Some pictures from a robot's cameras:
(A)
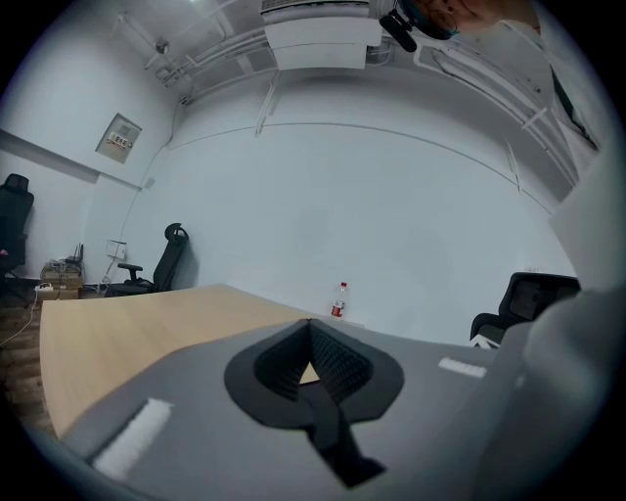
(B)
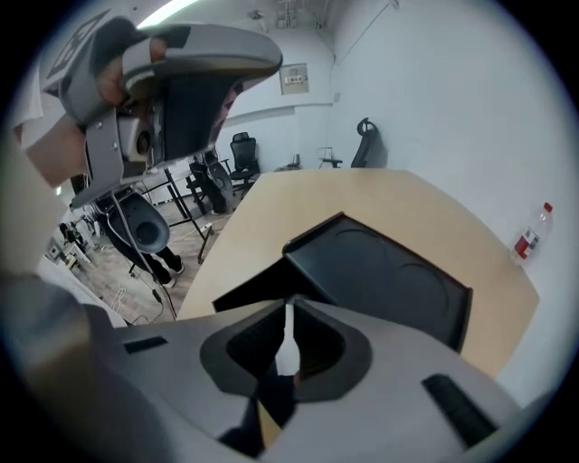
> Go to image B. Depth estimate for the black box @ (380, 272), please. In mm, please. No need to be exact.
About 148 mm.
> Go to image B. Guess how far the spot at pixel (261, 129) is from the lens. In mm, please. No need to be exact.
Depth: 2212 mm.
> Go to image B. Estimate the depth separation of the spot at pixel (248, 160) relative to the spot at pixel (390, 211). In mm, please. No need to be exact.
About 2030 mm further away.
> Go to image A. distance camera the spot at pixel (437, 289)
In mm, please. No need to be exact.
I'd say 757 mm.
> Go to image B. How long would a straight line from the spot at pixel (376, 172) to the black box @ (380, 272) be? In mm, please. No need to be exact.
Somewhere around 805 mm.
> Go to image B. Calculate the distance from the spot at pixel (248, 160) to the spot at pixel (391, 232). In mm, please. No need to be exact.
I get 2743 mm.
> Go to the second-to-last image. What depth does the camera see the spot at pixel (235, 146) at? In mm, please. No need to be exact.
Looks like 1130 mm.
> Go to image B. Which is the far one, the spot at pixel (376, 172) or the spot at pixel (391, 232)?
The farther one is the spot at pixel (376, 172).
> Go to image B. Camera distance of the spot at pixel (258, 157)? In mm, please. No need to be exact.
Roughly 2565 mm.
